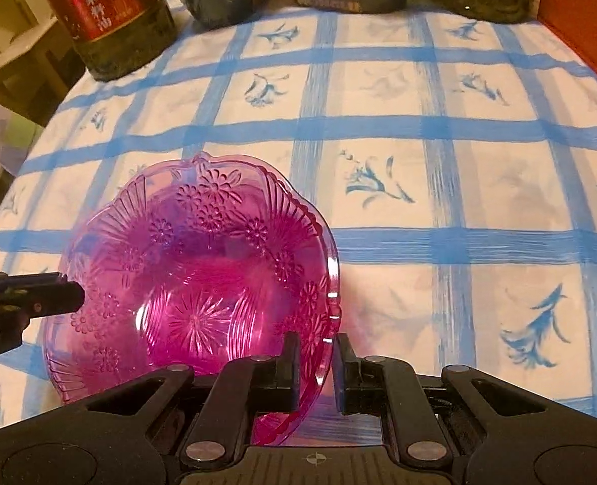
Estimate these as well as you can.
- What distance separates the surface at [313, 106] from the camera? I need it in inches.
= 13.6
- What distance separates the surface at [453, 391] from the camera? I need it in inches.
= 3.1
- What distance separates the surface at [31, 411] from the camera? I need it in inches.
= 9.9
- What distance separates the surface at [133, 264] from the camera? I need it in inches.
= 8.6
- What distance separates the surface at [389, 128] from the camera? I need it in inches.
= 12.3
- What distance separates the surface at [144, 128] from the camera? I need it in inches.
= 15.3
